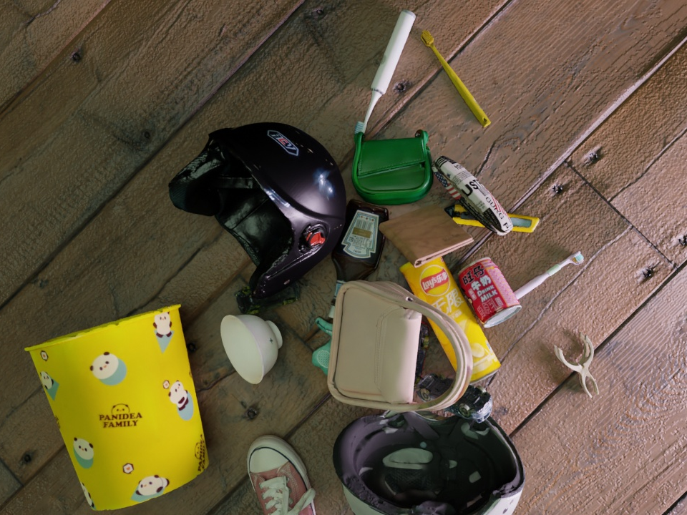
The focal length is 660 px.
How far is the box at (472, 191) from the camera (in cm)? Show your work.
Opposite edges: (435, 159), (509, 232)
Real size: about 16.3 cm
Size in pixels = sqrt((509 - 435)^2 + (232 - 159)^2) = 104 px
Depth = focal length * real size / size in pixels = 660 * 16.3 / 104 = 103.4 cm
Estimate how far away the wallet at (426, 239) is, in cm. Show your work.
Opposite edges: (379, 225), (473, 241)
Real size: about 14.8 cm
Size in pixels = sqrt((473 - 379)^2 + (241 - 225)^2) = 95 px
Depth = focal length * real size / size in pixels = 660 * 14.8 / 95 = 102.8 cm
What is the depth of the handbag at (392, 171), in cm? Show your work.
Opposite edges: (352, 165), (431, 165)
Real size: about 12.9 cm
Size in pixels = 431 - 352 = 79 px
Depth = focal length * real size / size in pixels = 660 * 12.9 / 79 = 107.8 cm
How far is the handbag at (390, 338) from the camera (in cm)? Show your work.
Opposite edges: (328, 357), (472, 357)
Real size: about 21.1 cm
Size in pixels = 472 - 328 = 144 px
Depth = focal length * real size / size in pixels = 660 * 21.1 / 144 = 96.7 cm
